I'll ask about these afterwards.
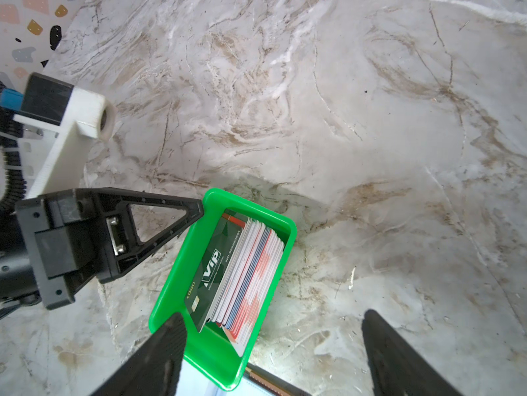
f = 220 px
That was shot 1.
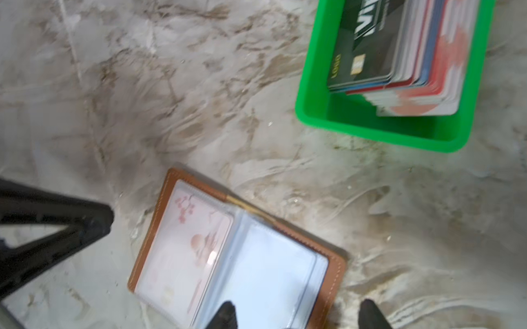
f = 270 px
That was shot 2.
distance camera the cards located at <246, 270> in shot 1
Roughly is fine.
That's 18 centimetres.

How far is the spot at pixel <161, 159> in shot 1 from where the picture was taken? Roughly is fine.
The depth is 30 centimetres.

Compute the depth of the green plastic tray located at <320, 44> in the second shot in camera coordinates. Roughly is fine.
17 centimetres or so.

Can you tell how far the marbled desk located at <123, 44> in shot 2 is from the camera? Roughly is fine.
Approximately 29 centimetres.

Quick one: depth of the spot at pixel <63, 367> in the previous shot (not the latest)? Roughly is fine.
That's 27 centimetres.

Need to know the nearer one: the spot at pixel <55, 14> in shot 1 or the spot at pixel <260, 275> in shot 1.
Closer: the spot at pixel <260, 275> in shot 1

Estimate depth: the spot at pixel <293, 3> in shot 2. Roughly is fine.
It's roughly 22 centimetres from the lens.

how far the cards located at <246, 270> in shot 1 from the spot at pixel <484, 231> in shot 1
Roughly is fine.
Roughly 20 centimetres in a straight line.

